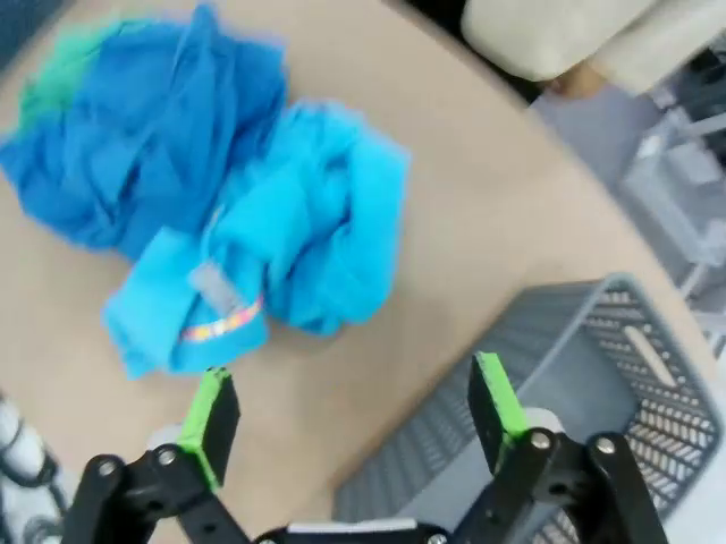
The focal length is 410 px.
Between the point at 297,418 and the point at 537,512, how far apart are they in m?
0.26

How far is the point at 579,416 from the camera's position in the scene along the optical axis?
1.133 ft

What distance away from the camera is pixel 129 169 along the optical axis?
0.23 meters

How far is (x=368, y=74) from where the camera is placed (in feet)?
1.15

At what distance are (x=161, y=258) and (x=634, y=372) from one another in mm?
404

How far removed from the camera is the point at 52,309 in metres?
0.32

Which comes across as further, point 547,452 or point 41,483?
point 41,483

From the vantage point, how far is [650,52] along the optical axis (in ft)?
1.16

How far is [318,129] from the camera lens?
26.1cm

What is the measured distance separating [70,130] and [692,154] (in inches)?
69.43

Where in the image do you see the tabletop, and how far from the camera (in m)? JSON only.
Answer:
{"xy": [477, 194], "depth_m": 0.351}

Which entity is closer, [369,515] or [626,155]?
[369,515]

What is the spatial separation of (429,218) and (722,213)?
1.57 meters

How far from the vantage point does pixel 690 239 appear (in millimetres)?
1230

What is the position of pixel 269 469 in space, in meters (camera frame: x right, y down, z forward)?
(-0.087, 0.167, 0.329)

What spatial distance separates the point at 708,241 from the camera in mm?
1204

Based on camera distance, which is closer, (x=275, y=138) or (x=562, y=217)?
(x=275, y=138)

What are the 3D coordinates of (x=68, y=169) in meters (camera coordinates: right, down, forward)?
(-0.223, -0.082, 0.241)
